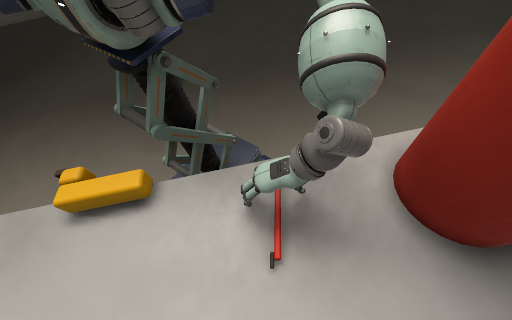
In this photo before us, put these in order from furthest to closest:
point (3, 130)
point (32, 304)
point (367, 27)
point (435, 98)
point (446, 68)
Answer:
1. point (3, 130)
2. point (446, 68)
3. point (435, 98)
4. point (32, 304)
5. point (367, 27)

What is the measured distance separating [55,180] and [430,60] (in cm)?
344.5

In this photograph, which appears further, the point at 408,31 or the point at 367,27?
the point at 408,31

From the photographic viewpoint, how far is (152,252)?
46.6 centimetres

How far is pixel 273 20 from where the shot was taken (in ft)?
9.09

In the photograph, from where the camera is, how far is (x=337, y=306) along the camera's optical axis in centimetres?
37.3

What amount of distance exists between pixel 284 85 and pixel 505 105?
1.90 metres

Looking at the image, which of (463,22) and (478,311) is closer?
(478,311)

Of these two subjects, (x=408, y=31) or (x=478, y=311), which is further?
(x=408, y=31)

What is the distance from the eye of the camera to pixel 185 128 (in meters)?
0.84

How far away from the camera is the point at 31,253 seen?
0.50m

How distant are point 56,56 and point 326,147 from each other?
167.23 inches

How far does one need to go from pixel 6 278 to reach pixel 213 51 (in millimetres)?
2586

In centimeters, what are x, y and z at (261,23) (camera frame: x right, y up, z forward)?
(7.2, 178.6, 276.6)

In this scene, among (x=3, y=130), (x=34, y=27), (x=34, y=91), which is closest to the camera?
(x=3, y=130)

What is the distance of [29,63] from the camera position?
2984mm

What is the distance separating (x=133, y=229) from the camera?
0.50 meters

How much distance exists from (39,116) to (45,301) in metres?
2.71

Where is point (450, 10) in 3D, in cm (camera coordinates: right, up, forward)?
(218.3, 167.8, 237.3)

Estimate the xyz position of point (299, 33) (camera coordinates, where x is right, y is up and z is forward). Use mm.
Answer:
(517, 1502, 2511)

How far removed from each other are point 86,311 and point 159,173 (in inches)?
51.29

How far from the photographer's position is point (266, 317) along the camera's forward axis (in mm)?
377

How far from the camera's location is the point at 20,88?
2.63 m
